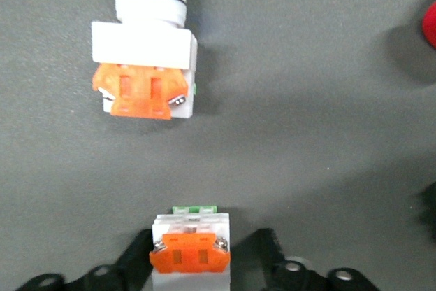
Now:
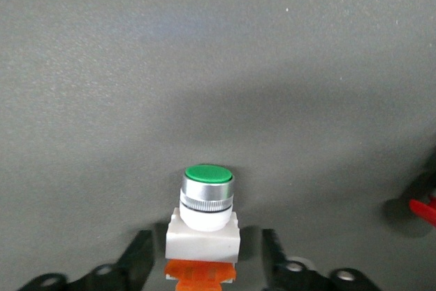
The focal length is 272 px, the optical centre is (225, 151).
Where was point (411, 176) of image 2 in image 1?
out of view
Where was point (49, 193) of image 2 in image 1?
out of view
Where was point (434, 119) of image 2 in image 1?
out of view
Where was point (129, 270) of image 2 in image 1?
on the gripper
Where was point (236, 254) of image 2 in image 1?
[191, 62]
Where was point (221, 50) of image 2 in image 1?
out of view
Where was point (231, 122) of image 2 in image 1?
out of view
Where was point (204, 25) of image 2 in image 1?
out of view
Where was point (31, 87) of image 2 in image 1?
out of view
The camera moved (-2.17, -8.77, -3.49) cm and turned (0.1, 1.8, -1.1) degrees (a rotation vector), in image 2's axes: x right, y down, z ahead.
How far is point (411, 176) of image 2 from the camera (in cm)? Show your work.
Match in image 1: out of view, so can't triangulate
Depth ~ 16.3 cm
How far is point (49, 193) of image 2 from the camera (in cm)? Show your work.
Match in image 1: out of view, so can't triangulate
Depth ~ 15.6 cm
